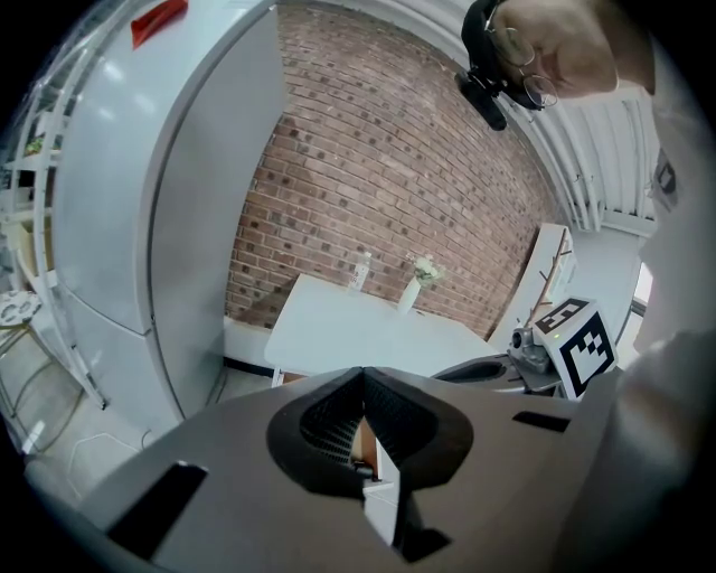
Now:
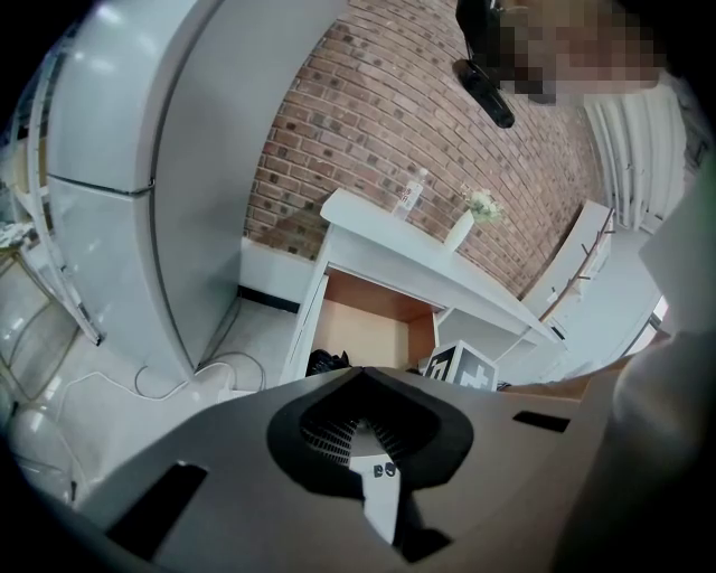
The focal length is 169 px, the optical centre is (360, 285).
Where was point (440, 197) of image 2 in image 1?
[390, 266]
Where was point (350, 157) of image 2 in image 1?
[306, 247]
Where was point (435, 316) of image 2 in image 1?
hidden
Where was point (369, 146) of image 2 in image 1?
[321, 235]
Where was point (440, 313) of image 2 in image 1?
hidden
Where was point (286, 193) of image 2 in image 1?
[257, 280]
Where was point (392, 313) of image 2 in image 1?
hidden
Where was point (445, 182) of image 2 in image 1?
[393, 253]
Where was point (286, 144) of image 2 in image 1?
[253, 241]
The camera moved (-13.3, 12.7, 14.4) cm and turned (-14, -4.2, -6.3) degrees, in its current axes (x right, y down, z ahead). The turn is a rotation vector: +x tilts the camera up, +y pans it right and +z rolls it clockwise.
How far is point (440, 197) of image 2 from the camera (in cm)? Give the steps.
Match in image 1: (390, 266)
Lens distortion: too large to triangulate
Depth by eye: about 73.0 cm
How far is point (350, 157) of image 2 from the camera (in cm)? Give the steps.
Match in image 1: (306, 247)
Lens distortion: too large to triangulate
Depth by eye: about 59.8 cm
